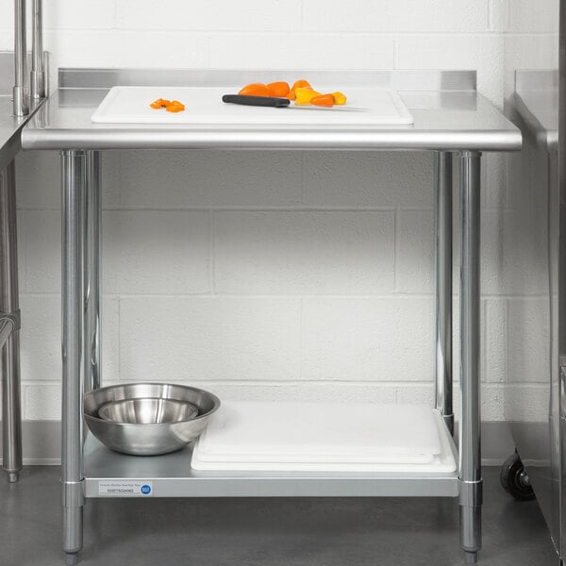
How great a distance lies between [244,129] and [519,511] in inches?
54.5

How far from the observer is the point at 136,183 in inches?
175

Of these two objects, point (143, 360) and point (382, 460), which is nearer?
point (382, 460)

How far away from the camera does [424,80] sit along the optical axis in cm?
436

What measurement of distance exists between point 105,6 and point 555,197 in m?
1.55

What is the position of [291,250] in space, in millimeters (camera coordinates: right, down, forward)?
(20, -81, 4488)

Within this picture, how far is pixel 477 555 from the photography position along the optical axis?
3.82 meters

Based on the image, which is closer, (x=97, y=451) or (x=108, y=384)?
(x=97, y=451)

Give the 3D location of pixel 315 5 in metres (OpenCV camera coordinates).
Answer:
(0.08, -0.66, 4.34)

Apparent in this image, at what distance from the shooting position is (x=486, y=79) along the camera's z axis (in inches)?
173

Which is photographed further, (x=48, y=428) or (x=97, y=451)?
(x=48, y=428)

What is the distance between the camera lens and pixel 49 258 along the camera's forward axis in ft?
14.7

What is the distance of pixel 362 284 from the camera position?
452 centimetres

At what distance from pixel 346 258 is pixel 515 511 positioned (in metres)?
0.77

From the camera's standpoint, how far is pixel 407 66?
4.39 metres

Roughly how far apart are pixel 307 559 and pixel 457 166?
3.76ft

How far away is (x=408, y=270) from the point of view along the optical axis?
4.51 meters

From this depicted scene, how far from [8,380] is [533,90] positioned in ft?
5.07

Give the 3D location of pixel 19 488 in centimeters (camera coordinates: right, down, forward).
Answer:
(-64, 50, 441)

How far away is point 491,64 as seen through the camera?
172 inches

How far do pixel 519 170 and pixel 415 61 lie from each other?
20.2 inches
